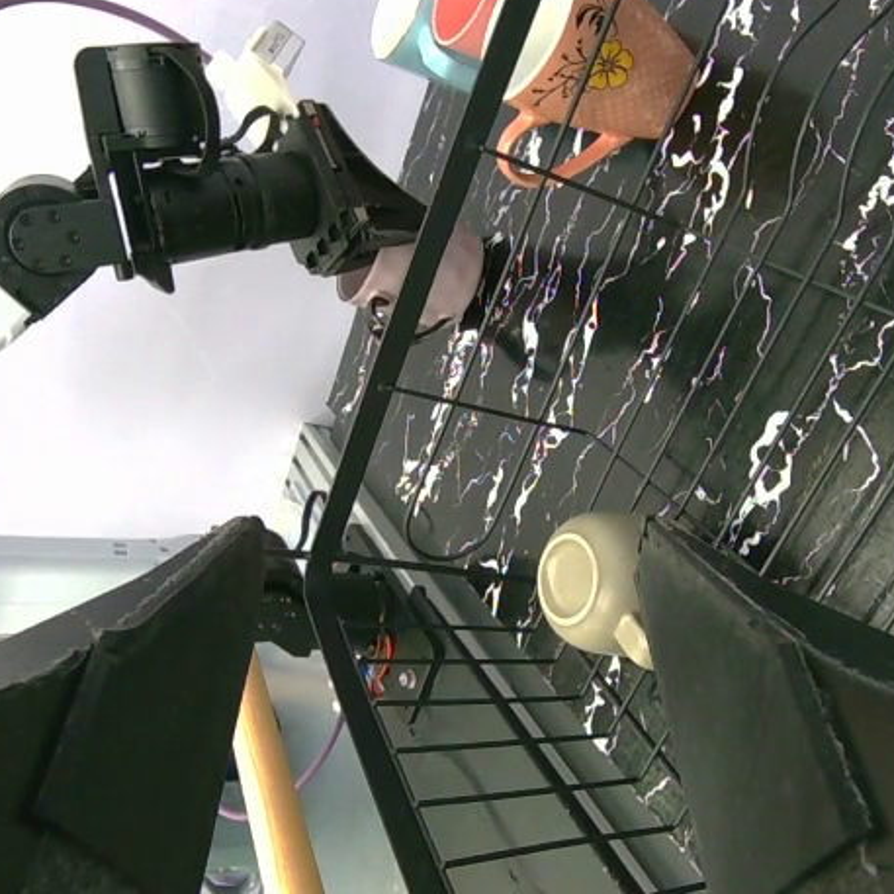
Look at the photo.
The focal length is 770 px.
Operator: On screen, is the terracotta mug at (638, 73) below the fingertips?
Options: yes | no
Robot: no
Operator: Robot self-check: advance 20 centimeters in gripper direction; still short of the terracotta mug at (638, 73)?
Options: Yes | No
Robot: Yes
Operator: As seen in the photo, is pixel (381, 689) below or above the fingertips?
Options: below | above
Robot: below
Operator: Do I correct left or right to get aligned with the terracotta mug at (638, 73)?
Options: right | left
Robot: right
